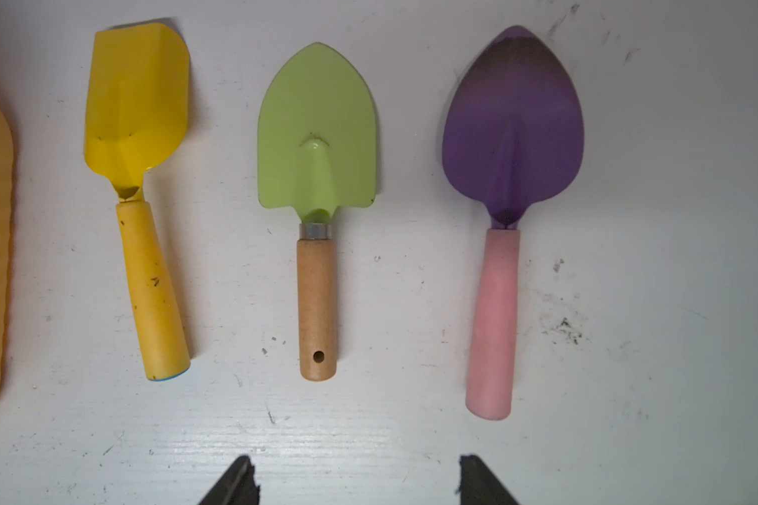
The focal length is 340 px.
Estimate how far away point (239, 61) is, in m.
0.21
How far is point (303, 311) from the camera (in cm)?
19.7
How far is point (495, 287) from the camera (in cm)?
18.7
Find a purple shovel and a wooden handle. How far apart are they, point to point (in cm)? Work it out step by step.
Purple shovel: pixel (514, 118), depth: about 18.3 cm
Wooden handle: pixel (314, 251), depth: about 19.2 cm
Gap across the image: about 12.9 cm
Depth gap = 19.2 - 18.3 = 0.9 cm
Distance = sqrt(gap across the image^2 + depth gap^2) = sqrt(12.9^2 + 0.9^2) = 12.9 cm
